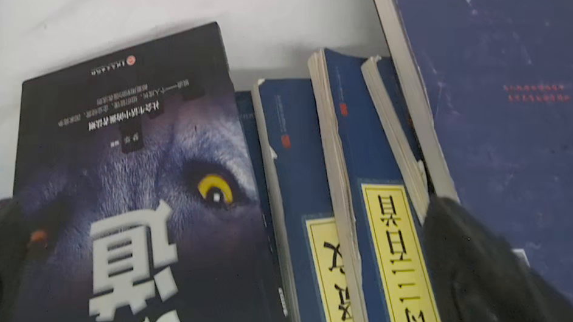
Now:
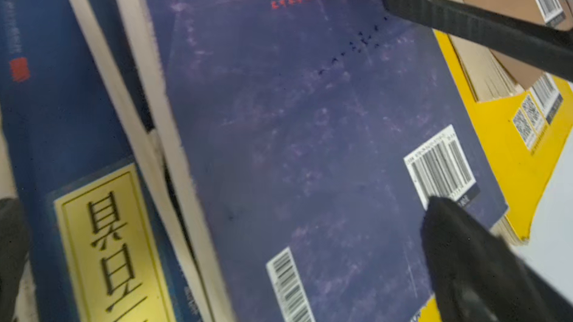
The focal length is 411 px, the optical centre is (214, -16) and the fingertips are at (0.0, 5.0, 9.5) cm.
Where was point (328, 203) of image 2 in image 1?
[560, 240]
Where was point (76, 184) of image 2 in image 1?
[372, 181]
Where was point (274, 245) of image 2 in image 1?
[510, 242]
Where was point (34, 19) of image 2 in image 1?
[349, 86]
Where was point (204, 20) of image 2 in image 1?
[457, 95]
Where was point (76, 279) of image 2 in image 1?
[373, 235]
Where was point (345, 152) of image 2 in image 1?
out of view
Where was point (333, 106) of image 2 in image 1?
[565, 178]
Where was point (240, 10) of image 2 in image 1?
[484, 95]
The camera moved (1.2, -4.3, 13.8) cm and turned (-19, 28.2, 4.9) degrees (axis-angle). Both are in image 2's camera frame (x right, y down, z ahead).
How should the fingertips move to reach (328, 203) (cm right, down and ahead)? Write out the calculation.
In image 1: (560, 240)
Lens distortion: small
With the camera's turn undone = (560, 240) rotated by (19, -28.2, -4.9) degrees = (291, 31)
Shift in y = 31 - 203 = -172 px
Pixels from centre = 31 - (-16) = 47 px
Depth = (focal length * move down - pixels from centre * move ahead) / shift = (411 * (-4.3) - 47 * 13.8) / (-172) = (-1767.3 - 648.6) / (-172) = -2415.9 / (-172) = 14.0 cm
Right of the camera: about 3.9 cm
Down from the camera: about 7.0 cm
Offset = (right, down, depth) - fingertips = (3.9, 7.0, 14.0) - (0.0, 5.0, 9.5) = (3.9, 2.0, 4.5) cm
Between the fingers? no
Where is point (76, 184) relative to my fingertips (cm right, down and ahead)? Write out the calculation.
In image 1: (372, 181)
Lens distortion: small
With the camera's turn undone = (372, 181) rotated by (19, -28.2, -4.9) degrees = (165, 19)
Shift in y = 19 - 184 = -165 px
Pixels from centre = 19 - (-16) = 35 px
Depth = (focal length * move down - pixels from centre * move ahead) / shift = (411 * (-4.3) - 35 * 13.8) / (-165) = (-1767.3 - 483) / (-165) = -2250.3 / (-165) = 13.6 cm
Right of the camera: about -4.6 cm
Down from the camera: about 6.2 cm
Offset = (right, down, depth) - fingertips = (-4.6, 6.2, 13.6) - (0.0, 5.0, 9.5) = (-4.6, 1.2, 4.1) cm
Between the fingers? no
